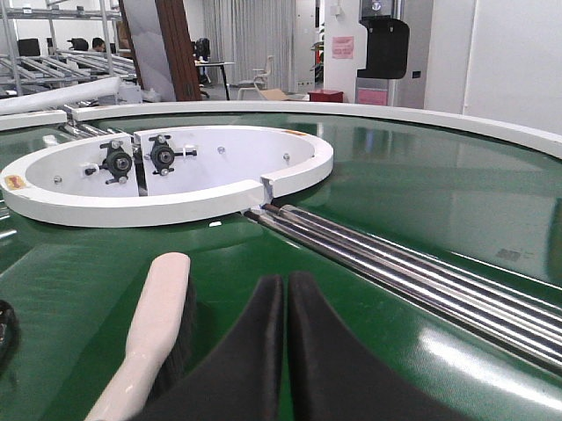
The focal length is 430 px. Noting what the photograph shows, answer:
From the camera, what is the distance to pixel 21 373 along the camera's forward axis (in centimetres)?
36.1

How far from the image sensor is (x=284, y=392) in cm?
33.6

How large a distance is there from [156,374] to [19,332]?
8.37 inches

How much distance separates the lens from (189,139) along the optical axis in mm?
1136

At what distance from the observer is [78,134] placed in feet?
4.183

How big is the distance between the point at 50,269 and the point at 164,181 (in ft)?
2.069

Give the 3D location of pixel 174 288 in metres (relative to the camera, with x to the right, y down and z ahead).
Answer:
(-0.090, 0.066, 0.371)

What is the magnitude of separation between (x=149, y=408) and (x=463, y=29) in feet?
11.775

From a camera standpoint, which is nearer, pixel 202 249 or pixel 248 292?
pixel 248 292

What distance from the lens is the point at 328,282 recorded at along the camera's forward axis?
48.1 cm

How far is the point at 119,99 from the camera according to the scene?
1.941m

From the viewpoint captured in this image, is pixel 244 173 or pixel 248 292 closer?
pixel 248 292

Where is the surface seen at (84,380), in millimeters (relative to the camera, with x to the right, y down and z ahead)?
(-156, 135, 354)

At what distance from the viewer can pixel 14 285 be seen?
1.603ft

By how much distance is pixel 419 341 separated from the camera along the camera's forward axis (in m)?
0.386

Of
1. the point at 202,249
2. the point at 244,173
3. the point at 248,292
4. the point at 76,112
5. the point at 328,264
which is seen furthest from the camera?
the point at 76,112

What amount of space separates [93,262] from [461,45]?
3292 mm

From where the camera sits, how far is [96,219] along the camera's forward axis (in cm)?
61.6

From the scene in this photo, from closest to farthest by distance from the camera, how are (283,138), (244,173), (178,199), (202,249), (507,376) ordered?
(507,376)
(202,249)
(178,199)
(283,138)
(244,173)

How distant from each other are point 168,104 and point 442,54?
8.041 feet

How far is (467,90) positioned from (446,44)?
38.6cm

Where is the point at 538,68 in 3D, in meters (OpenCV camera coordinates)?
(1.672, -0.922, 2.813)
